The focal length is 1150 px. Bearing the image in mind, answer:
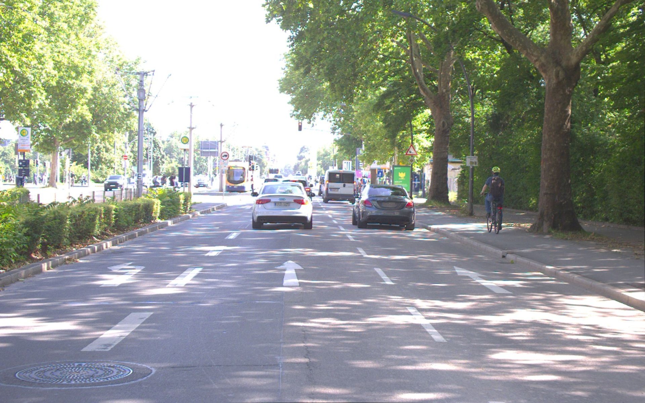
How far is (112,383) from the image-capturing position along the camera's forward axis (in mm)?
8226

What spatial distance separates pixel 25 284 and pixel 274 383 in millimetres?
8954

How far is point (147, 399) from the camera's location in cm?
775

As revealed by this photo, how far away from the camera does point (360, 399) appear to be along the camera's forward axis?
788 cm

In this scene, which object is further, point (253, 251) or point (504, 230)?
point (504, 230)

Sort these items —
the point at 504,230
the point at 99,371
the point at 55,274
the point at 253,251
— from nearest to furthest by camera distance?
the point at 99,371
the point at 55,274
the point at 253,251
the point at 504,230

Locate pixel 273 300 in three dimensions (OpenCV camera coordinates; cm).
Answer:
(-56, 123, 1394)

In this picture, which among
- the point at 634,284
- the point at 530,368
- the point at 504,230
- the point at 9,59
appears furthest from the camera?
the point at 9,59

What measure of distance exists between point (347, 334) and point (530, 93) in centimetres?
3093

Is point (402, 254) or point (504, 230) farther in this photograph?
point (504, 230)

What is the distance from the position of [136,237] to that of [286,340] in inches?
715

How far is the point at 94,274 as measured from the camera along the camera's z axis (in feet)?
58.2

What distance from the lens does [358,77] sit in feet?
194

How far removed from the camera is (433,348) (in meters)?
10.4

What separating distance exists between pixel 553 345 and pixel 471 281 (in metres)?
6.54

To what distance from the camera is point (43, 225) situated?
20096 millimetres

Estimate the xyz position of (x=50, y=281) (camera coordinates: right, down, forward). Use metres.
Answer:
(-3.90, 1.22, 16.64)

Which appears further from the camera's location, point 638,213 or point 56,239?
point 638,213

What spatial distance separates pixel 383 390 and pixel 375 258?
525 inches

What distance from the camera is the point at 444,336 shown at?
11.2 meters

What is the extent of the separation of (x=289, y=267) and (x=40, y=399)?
11222 mm

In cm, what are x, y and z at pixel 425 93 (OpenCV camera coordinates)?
(653, -640, 7135)

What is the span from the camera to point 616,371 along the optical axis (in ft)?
30.8
